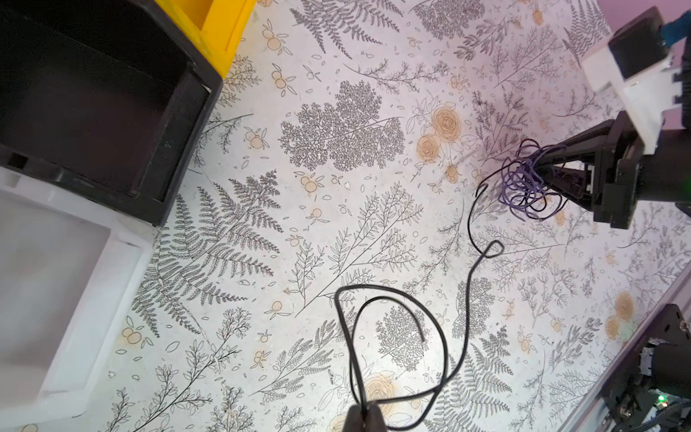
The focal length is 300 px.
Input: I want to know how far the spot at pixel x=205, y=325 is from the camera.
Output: Around 0.250 m.
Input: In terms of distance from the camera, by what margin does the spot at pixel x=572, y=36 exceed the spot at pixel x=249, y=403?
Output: Around 0.205 m.
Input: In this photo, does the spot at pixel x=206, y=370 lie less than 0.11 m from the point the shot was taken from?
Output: No.
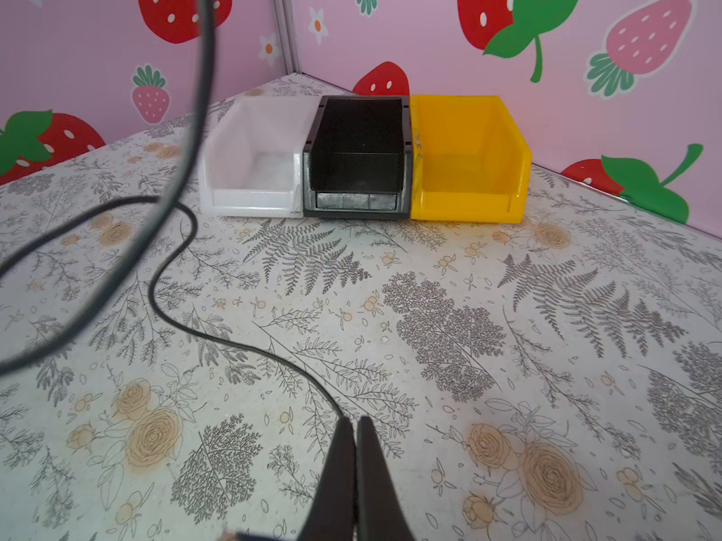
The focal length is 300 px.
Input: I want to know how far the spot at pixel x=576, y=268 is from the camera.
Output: Around 0.325 m.
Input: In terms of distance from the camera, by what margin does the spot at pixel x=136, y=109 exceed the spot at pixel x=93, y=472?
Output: Around 0.352 m.
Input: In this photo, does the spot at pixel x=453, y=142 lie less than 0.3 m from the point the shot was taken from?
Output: No.
